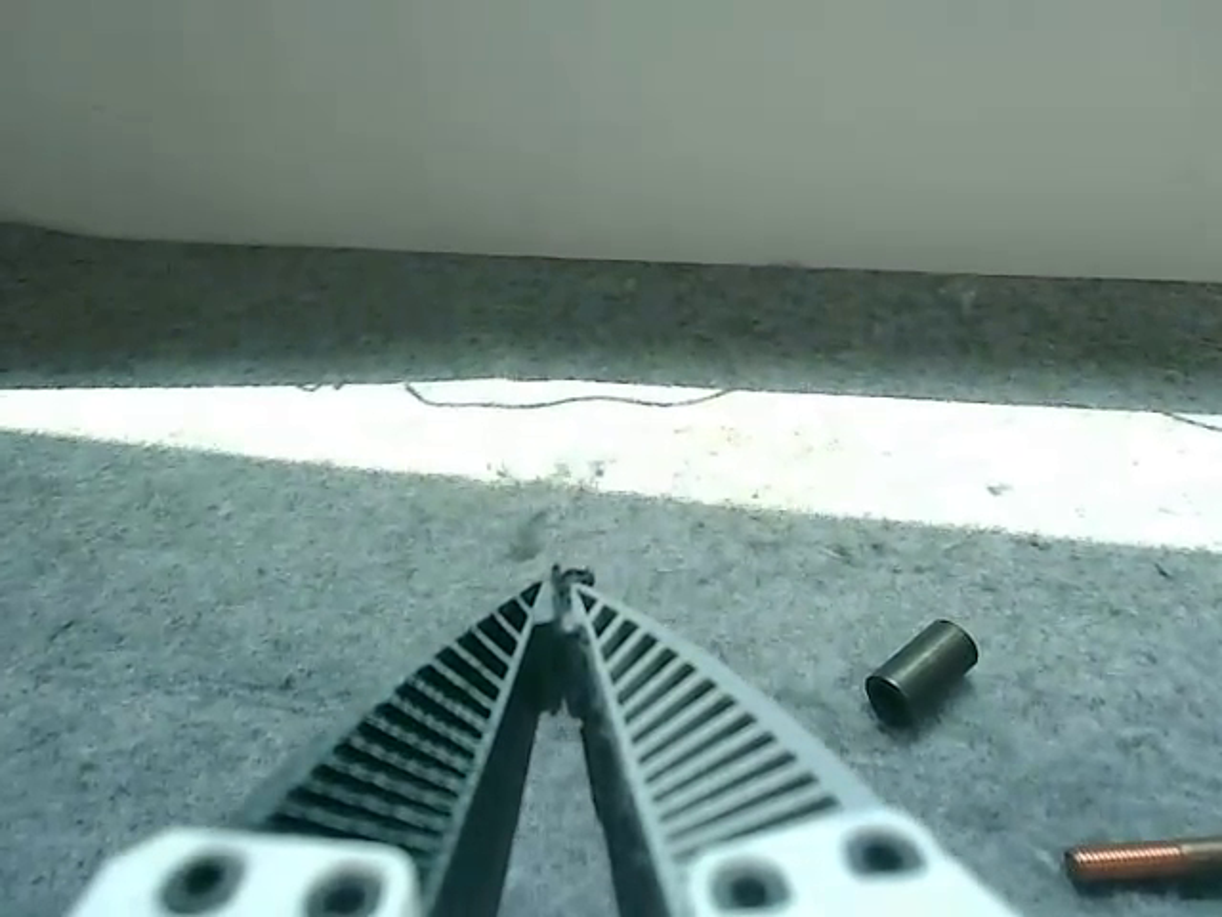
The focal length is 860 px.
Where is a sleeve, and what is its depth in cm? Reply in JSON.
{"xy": [921, 669], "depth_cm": 26.4}
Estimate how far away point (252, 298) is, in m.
0.469
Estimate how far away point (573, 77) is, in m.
0.436
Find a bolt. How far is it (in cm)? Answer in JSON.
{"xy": [1146, 862], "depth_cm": 22.8}
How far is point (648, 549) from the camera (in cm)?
32.4
